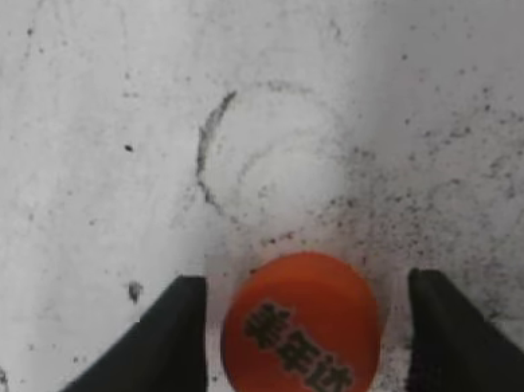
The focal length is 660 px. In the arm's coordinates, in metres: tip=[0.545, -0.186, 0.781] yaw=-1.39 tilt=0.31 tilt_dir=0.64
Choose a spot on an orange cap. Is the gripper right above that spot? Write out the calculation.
Orange cap: pixel (300, 340)
Going straight down, the gripper lands at: (308, 327)
Offset right in the image ≈ -0.001 m
Offset up in the image ≈ 0.000 m
Image right, in the arm's axes = (cos(yaw), sin(yaw)) = (cos(-1.39), sin(-1.39)) = (0.180, -0.984)
Image up, in the arm's axes = (-sin(yaw), cos(yaw)) = (0.984, 0.180)
Move = offset right × image right + offset up × image up = -0.001 × (0.180, -0.984) + 0.000 × (0.984, 0.180) = (0.000, 0.001) m
New position = tip + move = (0.545, -0.186) + (0.000, 0.001) = (0.545, -0.185) m
Distance to move = √(0.000² + 0.001²) = 0.001 m
Lined up (within 0.02 m)? 0.001 < 0.02, so yes
